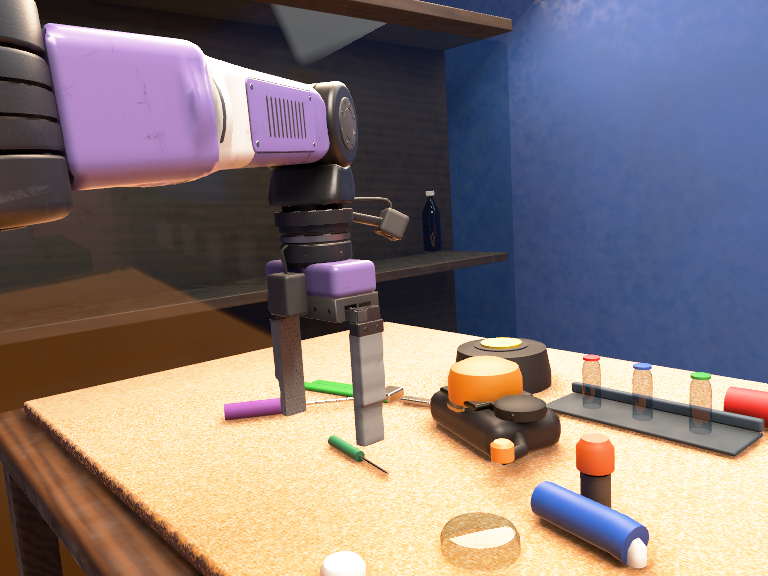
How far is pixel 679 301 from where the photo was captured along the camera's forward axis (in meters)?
2.328

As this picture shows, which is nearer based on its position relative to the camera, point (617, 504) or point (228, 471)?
point (617, 504)

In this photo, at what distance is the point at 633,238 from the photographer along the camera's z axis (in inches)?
95.63

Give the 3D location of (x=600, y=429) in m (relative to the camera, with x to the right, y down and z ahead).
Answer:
(0.321, 0.210, 0.964)

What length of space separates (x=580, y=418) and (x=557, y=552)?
396 millimetres

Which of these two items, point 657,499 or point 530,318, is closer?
point 657,499

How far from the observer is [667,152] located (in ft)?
7.511

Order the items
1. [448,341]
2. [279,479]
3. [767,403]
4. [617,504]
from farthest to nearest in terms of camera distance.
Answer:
1. [448,341]
2. [767,403]
3. [279,479]
4. [617,504]

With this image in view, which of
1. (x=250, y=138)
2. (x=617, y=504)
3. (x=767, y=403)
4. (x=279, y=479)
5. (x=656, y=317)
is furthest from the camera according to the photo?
(x=656, y=317)

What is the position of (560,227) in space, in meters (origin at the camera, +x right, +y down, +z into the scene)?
(0.722, -0.248, 2.664)

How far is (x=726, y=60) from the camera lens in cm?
210.4

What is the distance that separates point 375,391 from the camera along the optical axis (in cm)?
54.9

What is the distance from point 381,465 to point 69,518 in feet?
1.349

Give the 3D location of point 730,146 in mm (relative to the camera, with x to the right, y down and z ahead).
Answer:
(1134, -463, 2130)

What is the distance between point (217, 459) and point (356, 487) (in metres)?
0.237

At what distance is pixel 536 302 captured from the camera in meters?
2.806

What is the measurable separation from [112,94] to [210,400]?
1.002 m

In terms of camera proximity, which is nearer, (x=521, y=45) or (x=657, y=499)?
(x=657, y=499)

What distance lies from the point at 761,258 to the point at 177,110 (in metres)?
2.219

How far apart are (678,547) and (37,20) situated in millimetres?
680

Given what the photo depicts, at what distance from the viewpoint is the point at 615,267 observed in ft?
8.205

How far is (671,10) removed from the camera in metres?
2.214

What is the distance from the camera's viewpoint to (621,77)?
2381mm
